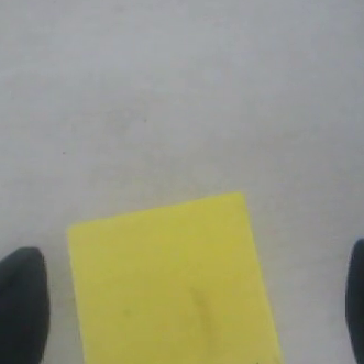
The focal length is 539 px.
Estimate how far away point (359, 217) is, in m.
0.24
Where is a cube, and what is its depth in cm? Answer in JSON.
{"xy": [174, 302], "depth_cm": 16.6}
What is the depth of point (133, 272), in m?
0.17
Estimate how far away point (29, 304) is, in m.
0.10
